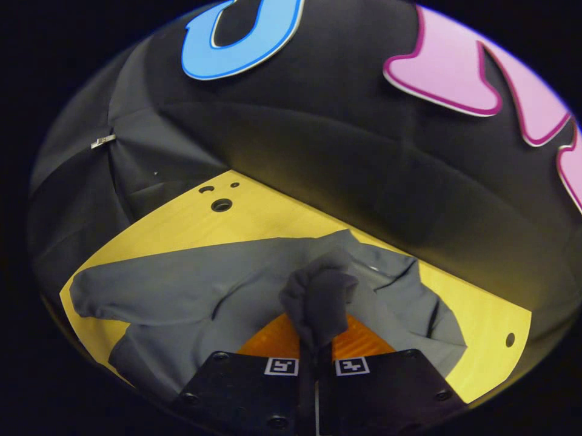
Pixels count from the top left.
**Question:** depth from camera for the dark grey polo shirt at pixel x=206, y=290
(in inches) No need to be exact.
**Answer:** 11 inches

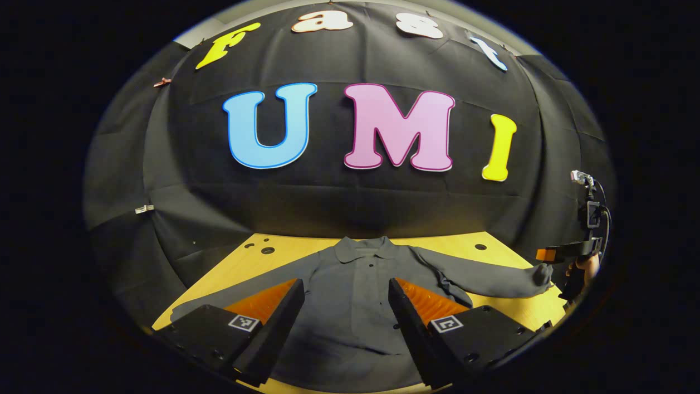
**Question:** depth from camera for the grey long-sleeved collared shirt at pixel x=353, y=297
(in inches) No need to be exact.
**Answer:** 14 inches

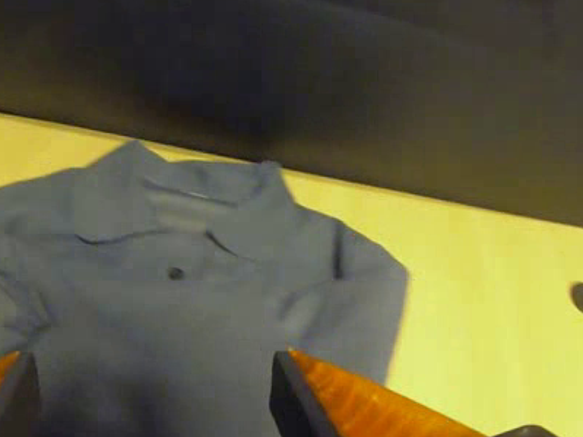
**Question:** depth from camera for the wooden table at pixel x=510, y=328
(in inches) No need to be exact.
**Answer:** 17 inches

